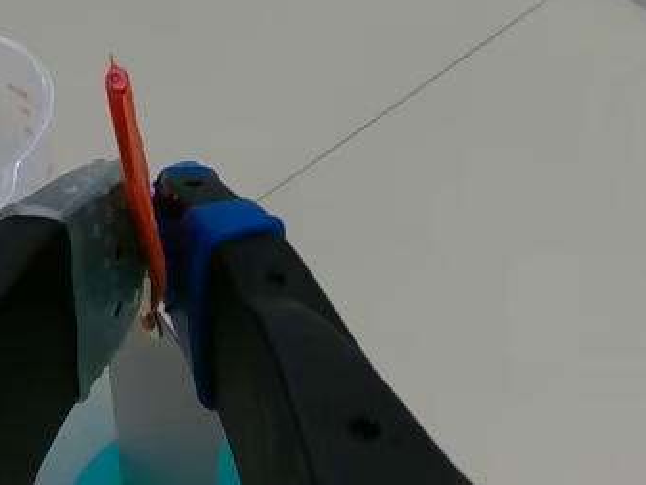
closer: the spot at (455,363) or the spot at (409,22) = spot at (455,363)
the spot at (211,16) distance to camera (inches) = 16.2
camera depth of the spot at (303,200) (inches) = 13.7
3D distance between the spot at (549,334) and the spot at (211,16) (inches) = 9.5
depth of the spot at (549,334) (inches) = 12.7
